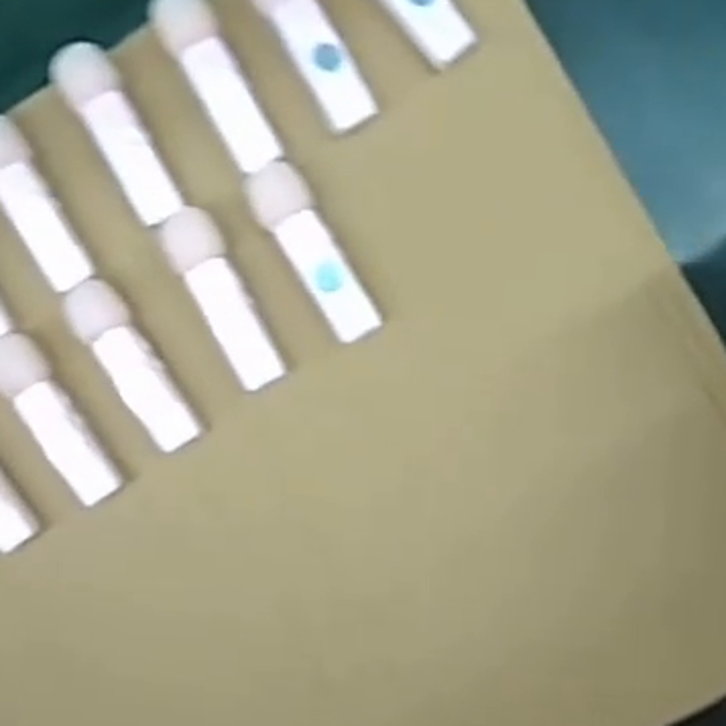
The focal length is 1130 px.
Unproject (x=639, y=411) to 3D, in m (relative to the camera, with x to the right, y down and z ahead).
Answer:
(0.093, 0.017, 0.385)

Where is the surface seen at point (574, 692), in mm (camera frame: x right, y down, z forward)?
(72, 113, 384)

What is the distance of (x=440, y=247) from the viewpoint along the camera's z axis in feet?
1.281

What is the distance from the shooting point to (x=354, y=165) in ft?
1.277

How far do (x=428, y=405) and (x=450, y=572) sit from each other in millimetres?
58

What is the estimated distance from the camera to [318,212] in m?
0.385

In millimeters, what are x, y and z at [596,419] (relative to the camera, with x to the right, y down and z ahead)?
(79, 19, 387)

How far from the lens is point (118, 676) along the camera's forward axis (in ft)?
1.337

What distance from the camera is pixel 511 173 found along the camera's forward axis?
0.388 metres

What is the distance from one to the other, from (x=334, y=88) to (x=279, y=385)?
101 mm

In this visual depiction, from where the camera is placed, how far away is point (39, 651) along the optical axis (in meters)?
0.408

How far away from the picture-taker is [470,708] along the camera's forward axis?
15.17 inches

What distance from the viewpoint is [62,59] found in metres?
0.385

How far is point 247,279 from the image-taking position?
0.395 meters

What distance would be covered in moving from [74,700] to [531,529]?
0.586ft

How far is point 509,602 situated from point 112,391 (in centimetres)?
15.6

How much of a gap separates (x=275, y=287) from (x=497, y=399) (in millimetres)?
86

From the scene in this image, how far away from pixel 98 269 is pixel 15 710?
0.164 metres
